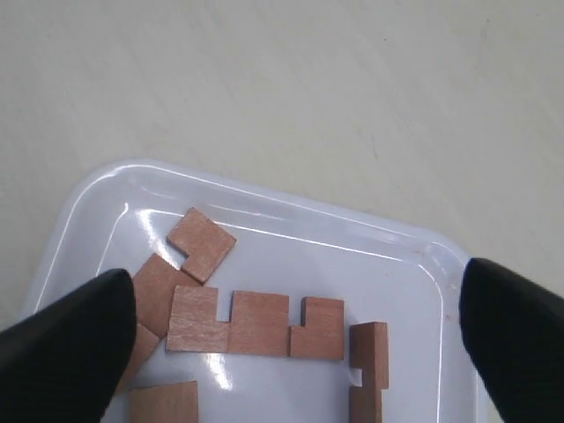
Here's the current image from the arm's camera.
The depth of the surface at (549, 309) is 87 mm.
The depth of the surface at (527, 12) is 315 mm.
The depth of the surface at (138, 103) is 211 mm.
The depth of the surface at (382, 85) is 256 mm.
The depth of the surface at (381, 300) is 208 mm.
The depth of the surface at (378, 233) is 213 mm.
